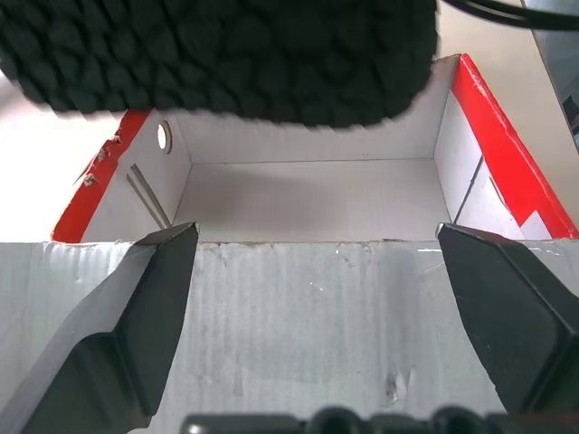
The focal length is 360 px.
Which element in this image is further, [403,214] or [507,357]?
[403,214]

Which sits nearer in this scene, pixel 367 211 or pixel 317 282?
pixel 317 282

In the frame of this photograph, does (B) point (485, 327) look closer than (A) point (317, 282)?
Yes

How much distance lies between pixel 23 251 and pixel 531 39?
15.54 inches

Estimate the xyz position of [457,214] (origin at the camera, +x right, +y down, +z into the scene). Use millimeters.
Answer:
(88, -3, 187)

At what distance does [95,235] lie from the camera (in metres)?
0.14

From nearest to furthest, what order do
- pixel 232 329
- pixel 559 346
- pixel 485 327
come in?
pixel 559 346, pixel 485 327, pixel 232 329

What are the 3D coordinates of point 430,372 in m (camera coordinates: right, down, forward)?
(0.039, 0.043, 0.100)

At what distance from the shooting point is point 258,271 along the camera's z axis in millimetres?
108

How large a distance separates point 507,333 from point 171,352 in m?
0.08

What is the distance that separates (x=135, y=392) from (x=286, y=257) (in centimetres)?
5.5

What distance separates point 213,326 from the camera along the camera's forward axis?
0.10 meters

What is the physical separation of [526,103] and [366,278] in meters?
0.23

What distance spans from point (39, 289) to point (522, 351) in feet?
0.42

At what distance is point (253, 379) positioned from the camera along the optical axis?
0.336ft

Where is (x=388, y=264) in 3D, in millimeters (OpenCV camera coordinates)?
(29, 13, 107)

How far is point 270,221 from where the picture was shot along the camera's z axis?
0.20 meters

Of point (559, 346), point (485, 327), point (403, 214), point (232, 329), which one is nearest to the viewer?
point (559, 346)

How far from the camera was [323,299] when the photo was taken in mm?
106

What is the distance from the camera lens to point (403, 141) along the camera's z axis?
21.8cm

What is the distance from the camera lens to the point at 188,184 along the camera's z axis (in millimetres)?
229

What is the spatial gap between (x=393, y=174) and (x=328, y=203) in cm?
4.6

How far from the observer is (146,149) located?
0.598 feet
